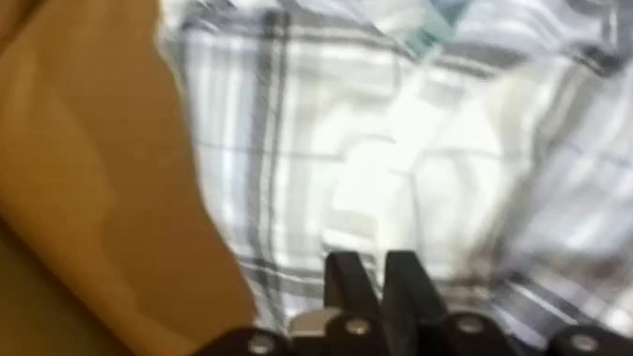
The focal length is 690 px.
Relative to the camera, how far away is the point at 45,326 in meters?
0.524

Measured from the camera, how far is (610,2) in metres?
0.287

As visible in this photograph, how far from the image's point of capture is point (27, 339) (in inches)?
19.78

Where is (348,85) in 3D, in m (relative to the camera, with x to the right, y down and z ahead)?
(0.014, -0.041, 0.311)

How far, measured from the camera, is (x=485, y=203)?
270mm

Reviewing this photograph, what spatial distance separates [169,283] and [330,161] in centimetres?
28.0

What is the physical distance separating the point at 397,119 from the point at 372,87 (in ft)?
0.064

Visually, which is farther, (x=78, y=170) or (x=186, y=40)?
(x=78, y=170)

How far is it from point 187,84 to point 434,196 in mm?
130

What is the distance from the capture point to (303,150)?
31.0 centimetres

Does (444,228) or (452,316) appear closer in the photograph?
(452,316)

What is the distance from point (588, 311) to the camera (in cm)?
26.2

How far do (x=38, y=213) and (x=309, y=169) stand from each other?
32.1cm

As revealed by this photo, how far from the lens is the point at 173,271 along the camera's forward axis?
0.538 m

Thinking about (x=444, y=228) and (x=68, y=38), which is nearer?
(x=444, y=228)

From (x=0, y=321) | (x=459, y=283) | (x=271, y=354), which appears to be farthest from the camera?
(x=0, y=321)

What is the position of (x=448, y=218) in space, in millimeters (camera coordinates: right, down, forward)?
(51, 16, 275)

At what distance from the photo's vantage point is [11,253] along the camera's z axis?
55.1cm

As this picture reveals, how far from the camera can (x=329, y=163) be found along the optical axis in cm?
30.7

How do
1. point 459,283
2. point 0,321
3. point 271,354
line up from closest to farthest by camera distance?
point 271,354, point 459,283, point 0,321

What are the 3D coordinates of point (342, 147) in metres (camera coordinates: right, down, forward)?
(0.011, -0.013, 0.307)

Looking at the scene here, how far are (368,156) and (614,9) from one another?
108 millimetres

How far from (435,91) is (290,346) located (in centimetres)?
19.0
